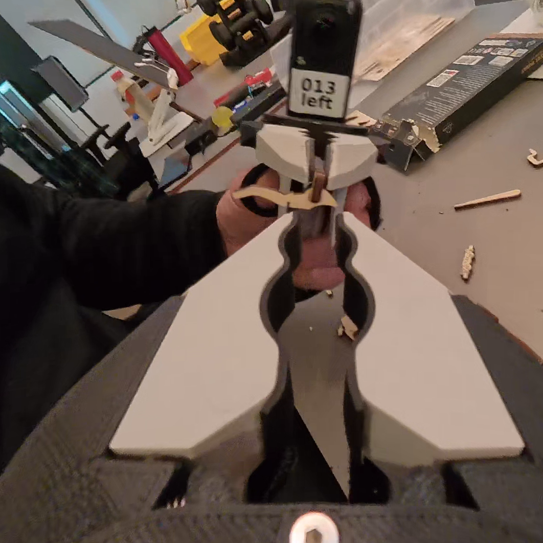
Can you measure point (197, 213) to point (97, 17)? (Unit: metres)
5.22
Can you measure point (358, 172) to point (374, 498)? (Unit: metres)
0.18
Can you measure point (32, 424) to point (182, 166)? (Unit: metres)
0.68
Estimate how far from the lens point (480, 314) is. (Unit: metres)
0.09
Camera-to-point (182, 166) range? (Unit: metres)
0.87
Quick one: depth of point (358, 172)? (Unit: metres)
0.18
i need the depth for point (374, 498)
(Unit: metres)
0.23
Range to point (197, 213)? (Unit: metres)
0.35
